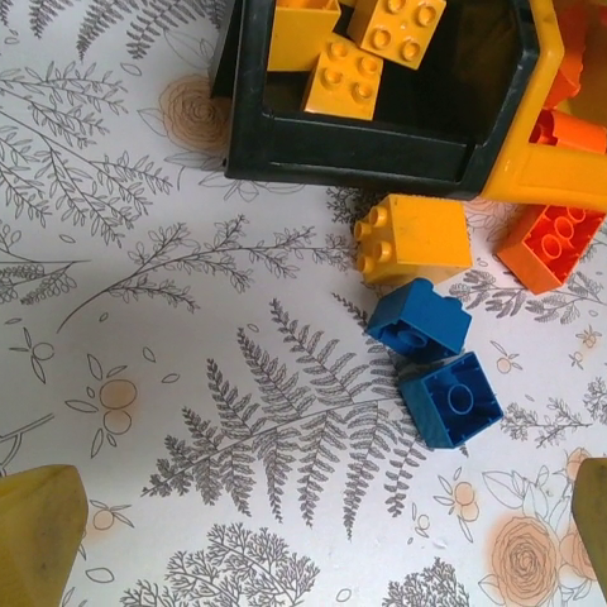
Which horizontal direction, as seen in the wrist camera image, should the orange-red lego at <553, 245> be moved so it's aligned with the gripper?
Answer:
left
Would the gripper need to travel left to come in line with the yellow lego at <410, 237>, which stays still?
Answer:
no
